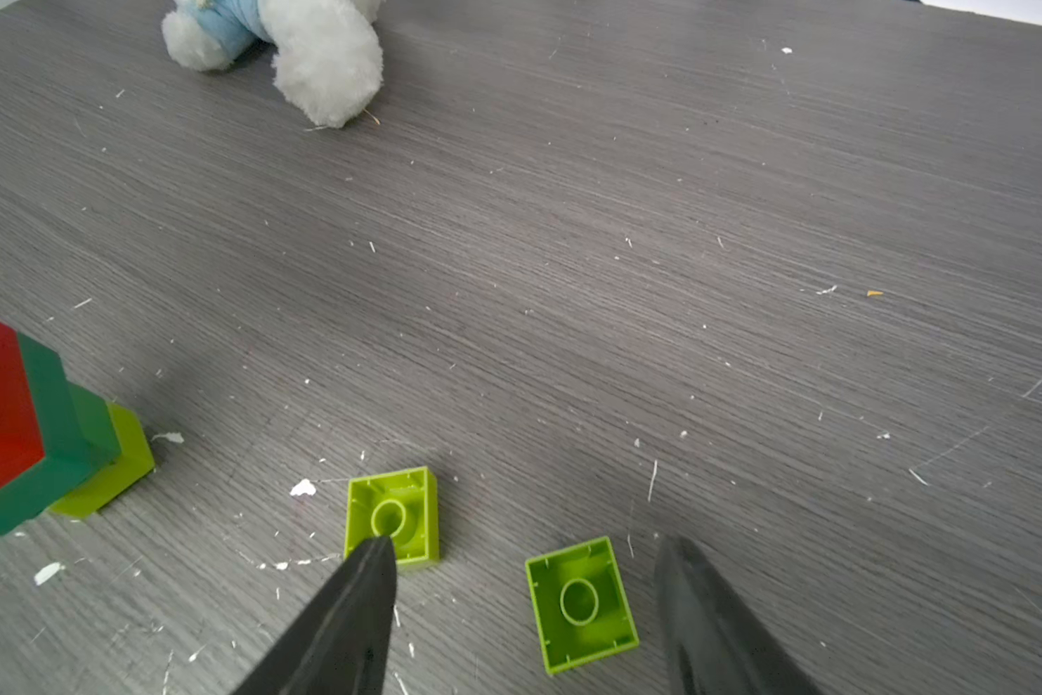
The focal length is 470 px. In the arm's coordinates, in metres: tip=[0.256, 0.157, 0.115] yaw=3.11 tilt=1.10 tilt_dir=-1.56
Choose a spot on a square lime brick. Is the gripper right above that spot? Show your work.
Square lime brick: at (584, 618)
Going straight down, the gripper lands at: (558, 605)
Error right in the image ≈ 0.009 m
Error up in the image ≈ -0.004 m
Image right, in the arm's axes = (cos(yaw), sin(yaw)) = (cos(3.11), sin(3.11)) = (-1.000, 0.032)
Image up, in the arm's axes = (-sin(yaw), cos(yaw)) = (-0.032, -1.000)
Move = error right * image right + error up * image up = 0.009 * (-1.000, 0.032) + (-0.004) * (-0.032, -1.000) = (-0.009, 0.004) m
Goal = tip + move = (0.256, 0.157) + (-0.009, 0.004) = (0.247, 0.161) m
Distance to move = sqrt((-0.009)^2 + 0.004^2) = 0.010 m
Lined up (within 0.02 m)? 0.010 < 0.02, so yes
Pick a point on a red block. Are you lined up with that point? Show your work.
Red block: at (8, 452)
Going straight down, the gripper lands at: (558, 605)
Error right in the image ≈ -0.174 m
Error up in the image ≈ 0.035 m
Image right, in the arm's axes = (cos(yaw), sin(yaw)) = (cos(3.11), sin(3.11)) = (-1.000, 0.032)
Image up, in the arm's axes = (-sin(yaw), cos(yaw)) = (-0.032, -1.000)
Move = error right * image right + error up * image up = -0.174 * (-1.000, 0.032) + 0.035 * (-0.032, -1.000) = (0.173, -0.041) m
Goal = tip + move = (0.256, 0.157) + (0.173, -0.041) = (0.429, 0.116) m
Distance to move = sqrt(0.173^2 + (-0.041)^2) = 0.178 m
Lined up (within 0.02 m)? 0.178 >= 0.02, so no
